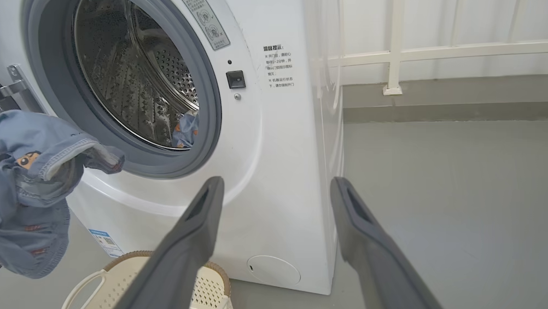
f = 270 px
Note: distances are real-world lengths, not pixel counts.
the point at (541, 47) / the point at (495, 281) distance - 849 millimeters
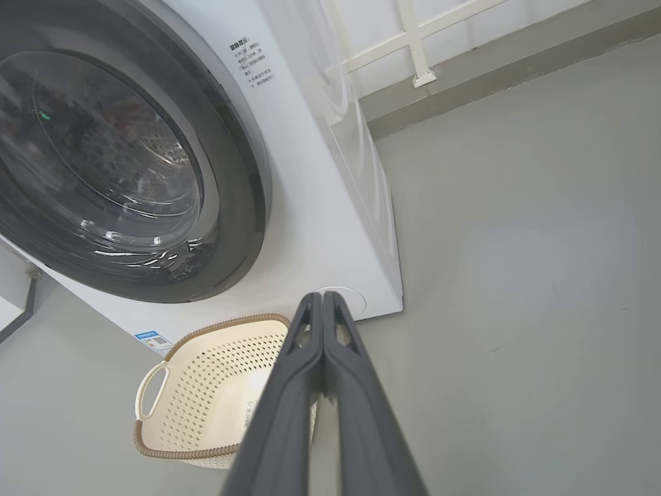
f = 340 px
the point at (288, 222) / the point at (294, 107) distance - 157 millimeters
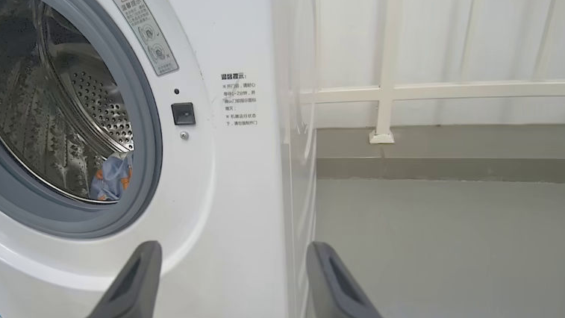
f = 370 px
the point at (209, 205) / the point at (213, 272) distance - 90 millimeters
